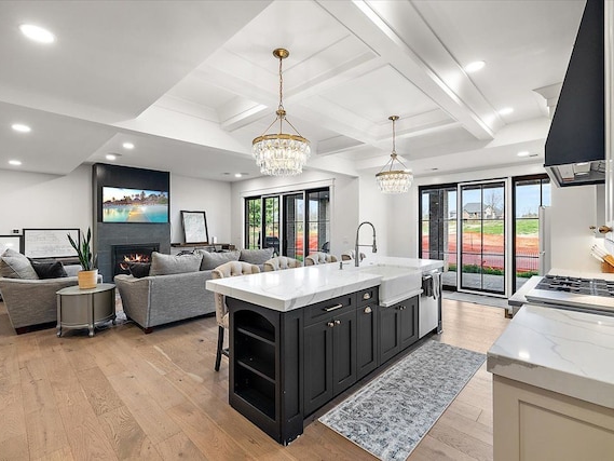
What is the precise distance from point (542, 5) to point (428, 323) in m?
3.00

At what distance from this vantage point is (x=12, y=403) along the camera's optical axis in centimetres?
236

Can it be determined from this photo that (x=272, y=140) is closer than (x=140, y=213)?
Yes

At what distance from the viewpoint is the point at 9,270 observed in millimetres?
3915

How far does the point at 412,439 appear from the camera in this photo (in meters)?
1.99

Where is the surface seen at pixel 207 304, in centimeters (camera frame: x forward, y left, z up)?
(450, 143, -107)

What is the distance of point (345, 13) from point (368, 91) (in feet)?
5.84

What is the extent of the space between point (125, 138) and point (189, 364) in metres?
3.54

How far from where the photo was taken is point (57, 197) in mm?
6457

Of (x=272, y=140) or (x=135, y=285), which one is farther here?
(x=135, y=285)

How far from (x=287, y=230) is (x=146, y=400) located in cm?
580

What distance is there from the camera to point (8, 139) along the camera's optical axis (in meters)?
3.94

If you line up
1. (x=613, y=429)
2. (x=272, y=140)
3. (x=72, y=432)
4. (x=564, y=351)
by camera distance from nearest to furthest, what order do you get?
1. (x=613, y=429)
2. (x=564, y=351)
3. (x=72, y=432)
4. (x=272, y=140)

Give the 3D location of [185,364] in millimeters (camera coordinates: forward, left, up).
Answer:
(3063, 1198, -1311)

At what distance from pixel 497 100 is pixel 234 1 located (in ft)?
10.5

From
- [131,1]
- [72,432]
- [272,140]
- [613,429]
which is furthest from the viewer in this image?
[272,140]

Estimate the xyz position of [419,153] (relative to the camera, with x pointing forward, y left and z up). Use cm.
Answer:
(517, -183, 126)

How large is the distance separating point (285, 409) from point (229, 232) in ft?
25.1

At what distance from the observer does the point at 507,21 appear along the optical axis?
2213mm

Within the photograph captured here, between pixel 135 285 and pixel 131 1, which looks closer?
pixel 131 1

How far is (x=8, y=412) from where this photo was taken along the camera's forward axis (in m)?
2.23

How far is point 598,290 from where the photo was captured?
190cm

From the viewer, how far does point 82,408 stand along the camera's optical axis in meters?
2.30
